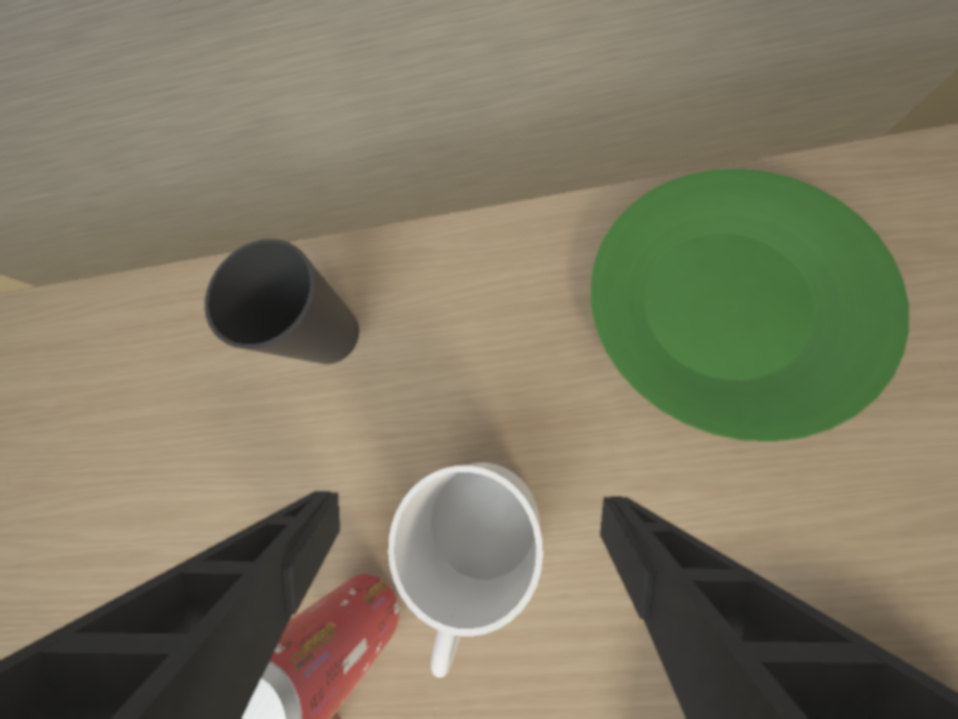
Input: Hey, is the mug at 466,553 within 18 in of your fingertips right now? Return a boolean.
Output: True
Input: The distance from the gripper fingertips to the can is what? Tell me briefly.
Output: The gap is 6.3 in.
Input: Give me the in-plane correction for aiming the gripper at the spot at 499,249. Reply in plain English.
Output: Needs 0.9 in to the right and 3.4 in up to point at the spot at 499,249.
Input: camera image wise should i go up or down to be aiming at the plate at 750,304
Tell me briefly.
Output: That's a move up.
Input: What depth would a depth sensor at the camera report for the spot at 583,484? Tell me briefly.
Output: Close to 11.5 in.
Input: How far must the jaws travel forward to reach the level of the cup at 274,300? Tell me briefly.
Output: Around 8.8 in forward.
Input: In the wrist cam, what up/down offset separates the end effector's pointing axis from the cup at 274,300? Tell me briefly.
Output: That's 1.7 in up, gripper frame.
